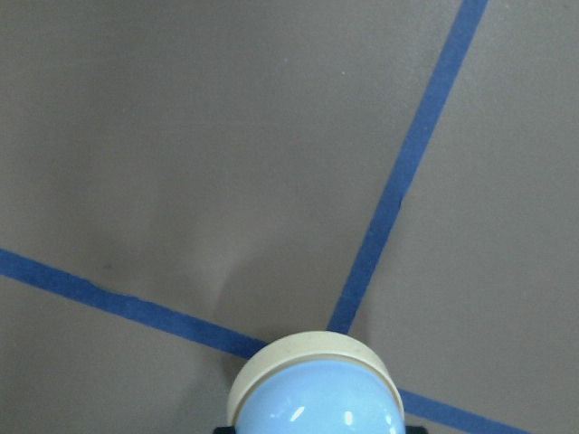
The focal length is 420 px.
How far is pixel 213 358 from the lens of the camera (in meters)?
0.178

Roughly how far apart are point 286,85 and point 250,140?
1.02 inches

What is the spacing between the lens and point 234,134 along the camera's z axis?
167 millimetres

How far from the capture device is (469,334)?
7.50 inches

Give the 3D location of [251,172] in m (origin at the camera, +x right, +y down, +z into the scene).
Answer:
(-0.016, -0.019, 0.170)

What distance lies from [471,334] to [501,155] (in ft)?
0.265

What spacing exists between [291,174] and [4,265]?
0.119 meters

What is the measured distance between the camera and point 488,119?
177 millimetres

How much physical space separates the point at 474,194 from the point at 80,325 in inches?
6.83

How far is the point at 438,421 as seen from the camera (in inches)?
7.69

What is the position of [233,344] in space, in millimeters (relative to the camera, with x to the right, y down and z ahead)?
(-24, 53, 179)

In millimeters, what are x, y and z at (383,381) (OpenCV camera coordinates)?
(31, 54, 141)

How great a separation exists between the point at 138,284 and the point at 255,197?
5.9cm

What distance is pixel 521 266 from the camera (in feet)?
0.618

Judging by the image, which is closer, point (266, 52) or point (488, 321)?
point (266, 52)

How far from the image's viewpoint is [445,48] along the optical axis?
0.171 m

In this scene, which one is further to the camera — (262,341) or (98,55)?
(262,341)

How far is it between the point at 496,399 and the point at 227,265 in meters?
0.141

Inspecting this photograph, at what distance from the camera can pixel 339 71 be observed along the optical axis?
16.8 cm

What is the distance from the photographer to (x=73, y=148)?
0.528ft
